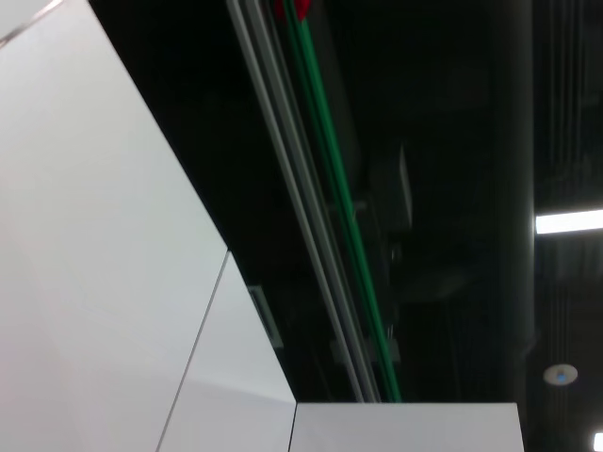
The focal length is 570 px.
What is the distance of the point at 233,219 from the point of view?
8.136 ft

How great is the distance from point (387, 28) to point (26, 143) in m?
1.83

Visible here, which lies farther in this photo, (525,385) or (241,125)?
(525,385)

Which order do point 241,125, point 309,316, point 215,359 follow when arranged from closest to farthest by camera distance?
point 215,359 → point 241,125 → point 309,316

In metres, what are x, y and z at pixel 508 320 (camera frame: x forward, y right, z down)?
(2.913, 1.072, 0.463)

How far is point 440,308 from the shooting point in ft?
9.67

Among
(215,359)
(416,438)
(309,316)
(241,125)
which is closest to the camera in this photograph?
(215,359)

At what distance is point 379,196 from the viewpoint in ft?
8.21

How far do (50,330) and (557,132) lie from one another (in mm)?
2356

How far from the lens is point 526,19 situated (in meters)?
2.04

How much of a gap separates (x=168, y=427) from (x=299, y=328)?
2258 millimetres

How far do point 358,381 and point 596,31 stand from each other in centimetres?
188.9

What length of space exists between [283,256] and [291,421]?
5.175 feet

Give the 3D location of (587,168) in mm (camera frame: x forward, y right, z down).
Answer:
(2470, 1244, -260)

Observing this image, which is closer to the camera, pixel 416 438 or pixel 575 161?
pixel 416 438

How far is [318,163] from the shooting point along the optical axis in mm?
2113

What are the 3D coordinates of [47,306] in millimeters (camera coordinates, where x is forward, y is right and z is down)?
(479, -205, 64)

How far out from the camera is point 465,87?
2.20 metres

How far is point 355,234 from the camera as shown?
2.29 m

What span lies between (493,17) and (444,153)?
21.87 inches

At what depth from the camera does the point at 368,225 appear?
2.57 metres

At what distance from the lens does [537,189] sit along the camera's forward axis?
2.57 metres

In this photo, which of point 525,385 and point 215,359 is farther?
point 525,385
